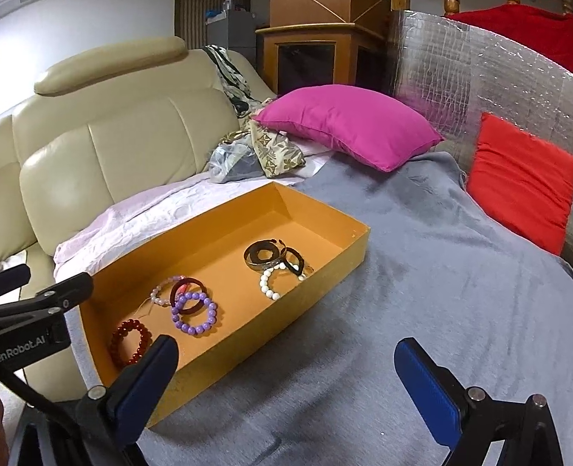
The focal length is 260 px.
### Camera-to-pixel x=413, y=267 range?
0.372 metres

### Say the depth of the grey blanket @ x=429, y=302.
0.316 metres

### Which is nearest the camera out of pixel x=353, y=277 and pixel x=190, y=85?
Pixel x=353, y=277

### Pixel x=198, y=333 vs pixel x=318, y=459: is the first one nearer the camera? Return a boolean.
False

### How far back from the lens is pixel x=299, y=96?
0.582 metres

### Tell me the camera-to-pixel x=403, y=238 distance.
0.433 metres

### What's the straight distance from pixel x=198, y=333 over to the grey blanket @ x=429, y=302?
0.306 metres

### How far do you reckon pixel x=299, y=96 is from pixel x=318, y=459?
0.680 metres

